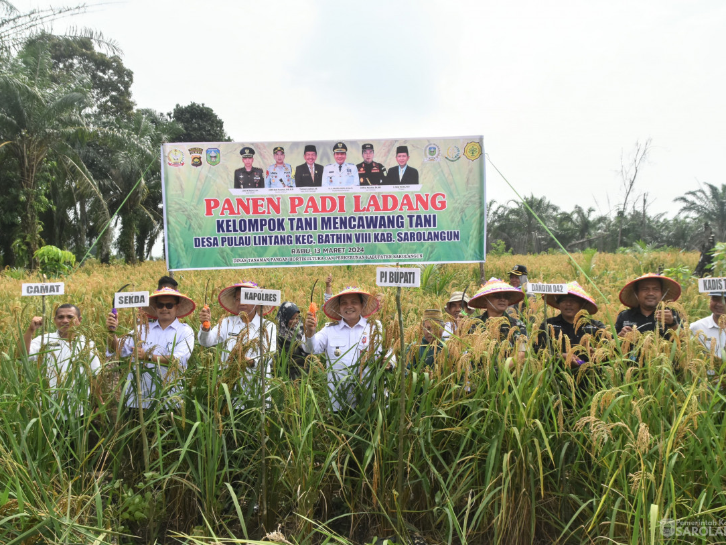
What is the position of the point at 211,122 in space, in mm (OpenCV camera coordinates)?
(-10005, -9892, 34649)

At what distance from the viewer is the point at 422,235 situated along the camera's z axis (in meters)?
6.68

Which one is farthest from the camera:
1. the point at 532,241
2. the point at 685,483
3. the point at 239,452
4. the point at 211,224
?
the point at 532,241

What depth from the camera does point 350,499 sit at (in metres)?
2.92

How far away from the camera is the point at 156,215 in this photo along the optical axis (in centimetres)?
3064

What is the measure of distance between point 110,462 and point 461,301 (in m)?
3.20

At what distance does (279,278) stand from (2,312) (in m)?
5.07

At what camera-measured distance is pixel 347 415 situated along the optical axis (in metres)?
2.99

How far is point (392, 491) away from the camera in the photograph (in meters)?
2.70

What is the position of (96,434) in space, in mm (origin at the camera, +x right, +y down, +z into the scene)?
(-1470, 895, 2895)

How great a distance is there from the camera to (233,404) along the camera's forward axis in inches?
119

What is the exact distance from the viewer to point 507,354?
3.05m

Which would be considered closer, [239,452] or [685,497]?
[685,497]

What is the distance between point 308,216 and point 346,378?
381cm

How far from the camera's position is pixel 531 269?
547 inches

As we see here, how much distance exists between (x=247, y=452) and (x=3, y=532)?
45.5 inches

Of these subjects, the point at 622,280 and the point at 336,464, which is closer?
the point at 336,464

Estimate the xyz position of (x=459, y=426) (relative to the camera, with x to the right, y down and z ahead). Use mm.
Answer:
(510, 815, 2804)

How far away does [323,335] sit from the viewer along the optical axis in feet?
13.5

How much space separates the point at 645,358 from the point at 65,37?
17689 mm

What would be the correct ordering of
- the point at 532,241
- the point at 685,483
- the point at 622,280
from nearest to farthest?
the point at 685,483 < the point at 622,280 < the point at 532,241

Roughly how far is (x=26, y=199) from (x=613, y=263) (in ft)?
63.9

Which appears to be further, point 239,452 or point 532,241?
point 532,241
